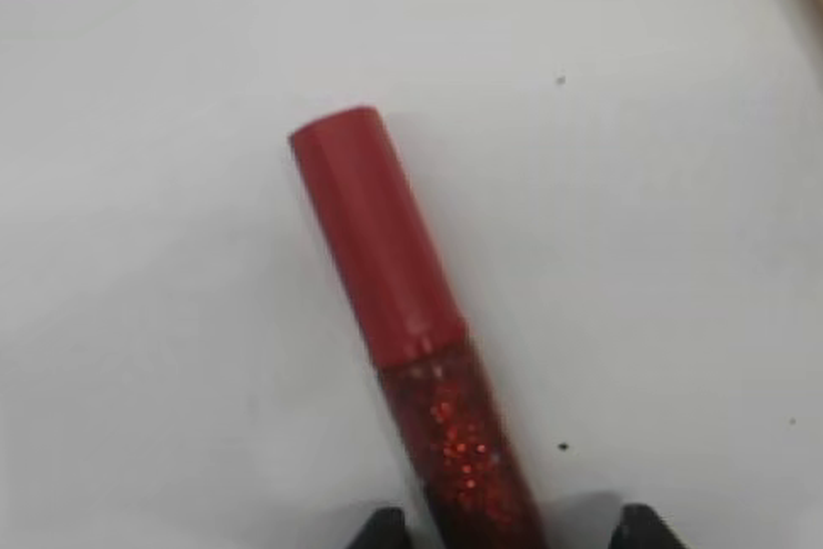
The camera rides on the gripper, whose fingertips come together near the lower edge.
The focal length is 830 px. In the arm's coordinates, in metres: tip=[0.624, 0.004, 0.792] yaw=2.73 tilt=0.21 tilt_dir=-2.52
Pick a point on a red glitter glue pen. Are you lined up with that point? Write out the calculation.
Red glitter glue pen: pixel (436, 407)
Where the gripper would land: (506, 531)
Offset right in the picture ≈ -0.010 m
Offset up in the picture ≈ 0.022 m
Picture right, in the arm's axes = (cos(yaw), sin(yaw)) = (cos(2.73), sin(2.73)) = (-0.916, 0.400)
Picture up, in the arm's axes = (-sin(yaw), cos(yaw)) = (-0.400, -0.916)
Move = offset right × picture right + offset up × picture up = -0.010 × (-0.916, 0.400) + 0.022 × (-0.400, -0.916) = (0.000, -0.024) m
Target = tip + move = (0.624, 0.004) + (0.000, -0.024) = (0.624, -0.020) m
Length of the move = √(0.000² + (-0.024)²) = 0.024 m
Lined up (within 0.02 m)? 0.024 ≥ 0.02, so no
